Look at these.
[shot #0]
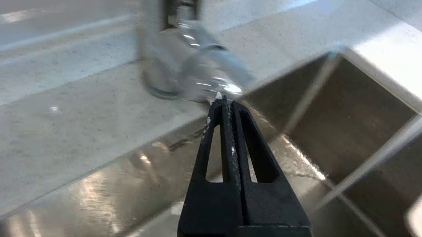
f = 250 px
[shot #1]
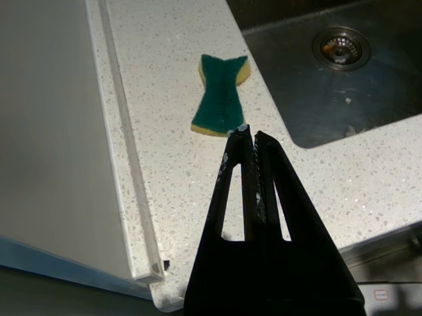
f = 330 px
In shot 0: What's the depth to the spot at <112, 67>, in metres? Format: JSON {"value_m": 0.268}
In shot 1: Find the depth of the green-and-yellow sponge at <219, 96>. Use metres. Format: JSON {"value_m": 0.356}
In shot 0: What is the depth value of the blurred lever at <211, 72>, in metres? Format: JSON {"value_m": 0.176}
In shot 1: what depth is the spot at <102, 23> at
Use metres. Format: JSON {"value_m": 0.381}
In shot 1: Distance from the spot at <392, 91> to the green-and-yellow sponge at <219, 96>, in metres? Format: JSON {"value_m": 0.416}
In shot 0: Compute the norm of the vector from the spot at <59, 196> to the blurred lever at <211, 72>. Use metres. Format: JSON {"value_m": 0.165}
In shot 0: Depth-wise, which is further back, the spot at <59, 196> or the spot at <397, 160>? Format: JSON {"value": "spot at <397, 160>"}
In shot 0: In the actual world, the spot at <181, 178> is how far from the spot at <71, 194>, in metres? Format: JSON {"value_m": 0.164}
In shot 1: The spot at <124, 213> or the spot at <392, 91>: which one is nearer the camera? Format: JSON {"value": "spot at <124, 213>"}
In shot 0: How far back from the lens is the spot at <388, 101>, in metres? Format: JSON {"value_m": 0.345}
